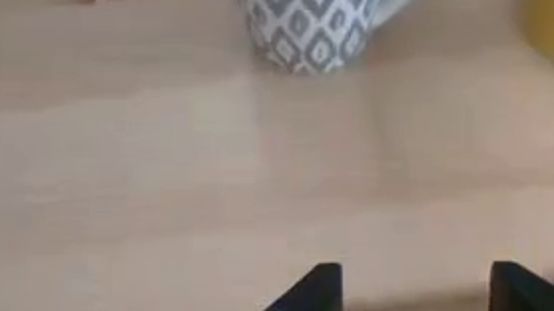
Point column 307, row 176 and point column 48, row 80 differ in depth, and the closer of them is point column 307, row 176.
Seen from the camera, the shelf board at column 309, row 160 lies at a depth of 0.310 meters.
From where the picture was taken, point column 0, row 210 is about 0.311 meters away.
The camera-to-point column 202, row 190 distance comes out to 0.307 meters.
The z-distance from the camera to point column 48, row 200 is 0.312 meters.
